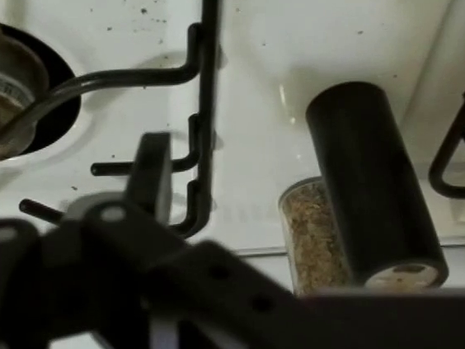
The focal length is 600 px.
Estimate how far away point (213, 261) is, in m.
0.094
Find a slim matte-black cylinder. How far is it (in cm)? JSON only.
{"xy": [387, 232], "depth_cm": 24.1}
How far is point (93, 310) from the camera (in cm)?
11.6
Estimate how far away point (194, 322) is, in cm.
8.8
